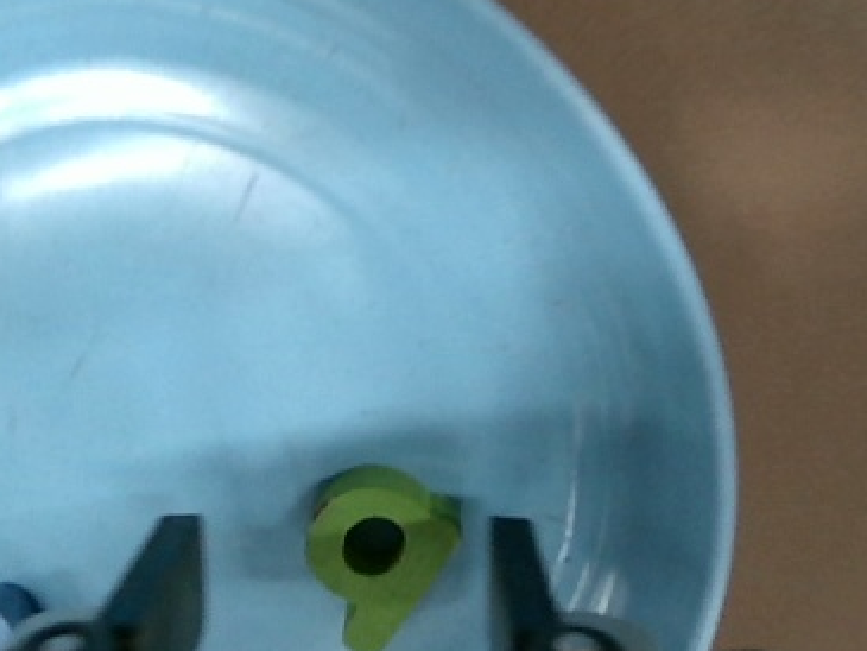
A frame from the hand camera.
To face the round blue plate at (110, 146) head-on, the hand should translate 4 centimeters left and 8 centimeters up.
The Euclidean distance from the gripper fingertips to the small green letter at (381, 552) is 1 centimeter.
The round blue plate at (110, 146) lies at roughly 15 centimeters from the camera.
